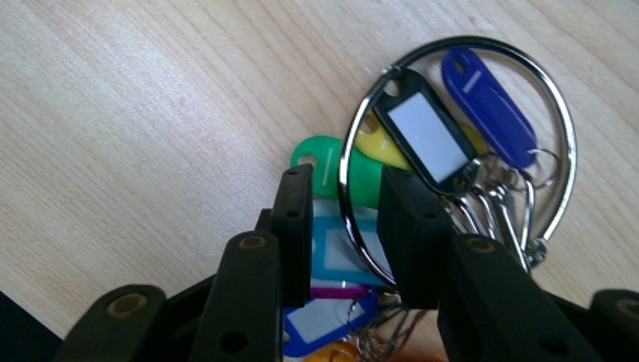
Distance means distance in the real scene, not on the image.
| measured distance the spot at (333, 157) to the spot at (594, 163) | 10 centimetres |
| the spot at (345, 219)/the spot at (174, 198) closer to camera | The spot at (345, 219) |
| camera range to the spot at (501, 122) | 11 centimetres |
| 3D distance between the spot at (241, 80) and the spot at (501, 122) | 9 centimetres |
